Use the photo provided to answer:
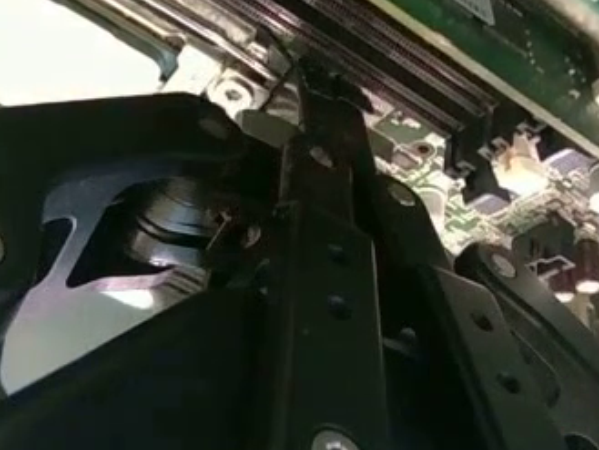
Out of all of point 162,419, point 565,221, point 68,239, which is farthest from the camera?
point 565,221

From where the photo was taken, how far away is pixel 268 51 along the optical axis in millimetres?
148

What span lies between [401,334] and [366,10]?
0.06m

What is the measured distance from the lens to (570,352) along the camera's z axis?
0.348ft

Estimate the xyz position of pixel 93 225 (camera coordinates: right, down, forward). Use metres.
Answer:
(-0.030, 0.000, 0.104)

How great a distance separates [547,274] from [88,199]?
0.399ft

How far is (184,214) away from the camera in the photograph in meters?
0.11

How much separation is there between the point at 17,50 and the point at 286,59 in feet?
0.20

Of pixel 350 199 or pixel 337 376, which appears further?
pixel 350 199

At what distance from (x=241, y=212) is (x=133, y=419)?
2.13 inches

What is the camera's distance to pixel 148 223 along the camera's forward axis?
0.11 meters

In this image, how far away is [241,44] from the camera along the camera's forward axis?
147mm

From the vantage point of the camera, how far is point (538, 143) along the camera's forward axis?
0.445ft

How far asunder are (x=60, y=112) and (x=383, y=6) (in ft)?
0.15

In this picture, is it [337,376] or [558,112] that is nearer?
[337,376]

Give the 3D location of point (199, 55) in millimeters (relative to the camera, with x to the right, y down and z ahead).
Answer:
(-21, -36, 148)

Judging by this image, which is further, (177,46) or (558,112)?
(177,46)

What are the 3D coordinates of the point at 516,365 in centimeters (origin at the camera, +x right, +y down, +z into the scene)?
(2.5, 1.6, 8.9)

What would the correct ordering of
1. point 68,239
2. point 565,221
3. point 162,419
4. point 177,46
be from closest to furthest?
point 162,419 → point 68,239 → point 177,46 → point 565,221

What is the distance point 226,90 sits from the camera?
15.6 centimetres

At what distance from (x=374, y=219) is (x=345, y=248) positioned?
0.074 feet

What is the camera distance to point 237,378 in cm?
7.7

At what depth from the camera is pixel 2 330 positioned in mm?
74
